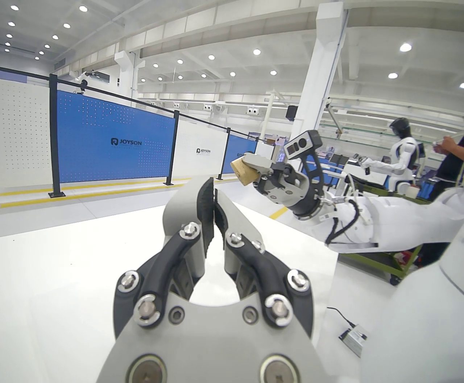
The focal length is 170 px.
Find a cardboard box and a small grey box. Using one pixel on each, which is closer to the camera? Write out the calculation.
Cardboard box: at (244, 171), depth ≈ 28.1 cm
Small grey box: at (353, 340), depth ≈ 85.3 cm
Comparison: 28.1 < 85.3
Answer: cardboard box
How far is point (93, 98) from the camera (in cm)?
173.1
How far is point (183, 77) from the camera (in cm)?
633.2
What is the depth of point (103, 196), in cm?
192.0
